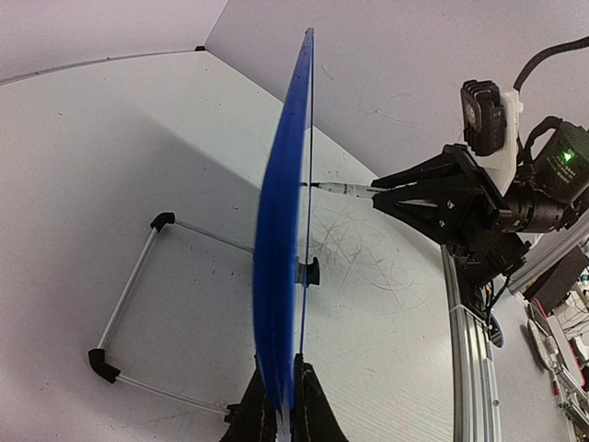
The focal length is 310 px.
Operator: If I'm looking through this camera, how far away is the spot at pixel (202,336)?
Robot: Approx. 8.9 inches
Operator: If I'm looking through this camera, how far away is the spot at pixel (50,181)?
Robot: Approx. 9.0 inches
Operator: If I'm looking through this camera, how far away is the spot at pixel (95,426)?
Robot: Approx. 5.4 inches
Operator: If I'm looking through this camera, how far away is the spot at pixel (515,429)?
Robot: Approx. 13.1 inches
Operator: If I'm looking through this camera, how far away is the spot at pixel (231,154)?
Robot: Approx. 16.5 inches
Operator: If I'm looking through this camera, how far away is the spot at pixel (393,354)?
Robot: Approx. 12.6 inches
